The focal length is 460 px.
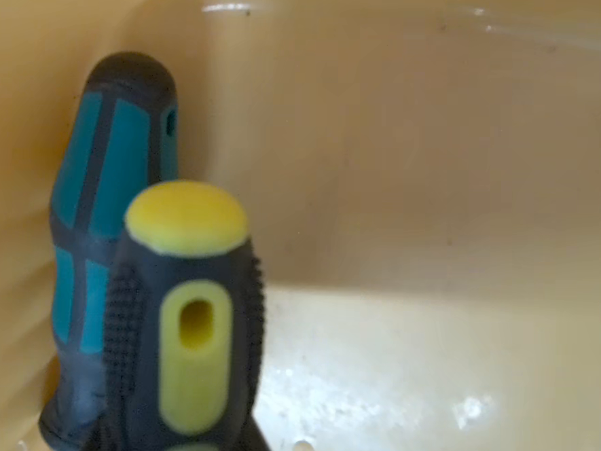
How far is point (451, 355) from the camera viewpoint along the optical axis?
0.409 feet

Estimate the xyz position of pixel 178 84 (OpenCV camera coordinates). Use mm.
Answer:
(-29, -32, 106)

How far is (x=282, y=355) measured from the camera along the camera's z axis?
0.420 ft

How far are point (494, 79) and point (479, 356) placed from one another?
5.8 cm

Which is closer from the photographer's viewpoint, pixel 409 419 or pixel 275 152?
pixel 275 152

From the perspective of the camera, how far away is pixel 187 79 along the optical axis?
10.5cm

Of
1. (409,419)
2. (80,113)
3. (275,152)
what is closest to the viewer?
(80,113)

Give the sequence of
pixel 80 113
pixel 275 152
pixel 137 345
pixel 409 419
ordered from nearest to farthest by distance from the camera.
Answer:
pixel 137 345 < pixel 80 113 < pixel 275 152 < pixel 409 419

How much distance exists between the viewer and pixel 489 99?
105 millimetres

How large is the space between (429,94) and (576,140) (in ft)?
0.09

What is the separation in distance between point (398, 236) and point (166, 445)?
6.7cm

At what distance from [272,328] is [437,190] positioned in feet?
0.17

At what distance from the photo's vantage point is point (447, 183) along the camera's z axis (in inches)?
4.38

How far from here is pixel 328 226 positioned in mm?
116

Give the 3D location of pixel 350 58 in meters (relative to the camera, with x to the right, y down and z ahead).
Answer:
(0.010, -0.034, 0.103)

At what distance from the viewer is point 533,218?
113mm

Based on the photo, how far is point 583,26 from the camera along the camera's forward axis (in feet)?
0.32

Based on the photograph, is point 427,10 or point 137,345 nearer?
point 137,345

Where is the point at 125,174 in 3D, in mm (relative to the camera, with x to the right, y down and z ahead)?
(-36, -10, 89)

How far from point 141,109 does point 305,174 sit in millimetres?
42

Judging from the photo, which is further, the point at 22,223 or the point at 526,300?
the point at 526,300

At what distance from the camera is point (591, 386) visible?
12.4 centimetres

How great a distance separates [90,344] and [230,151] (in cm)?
5.4
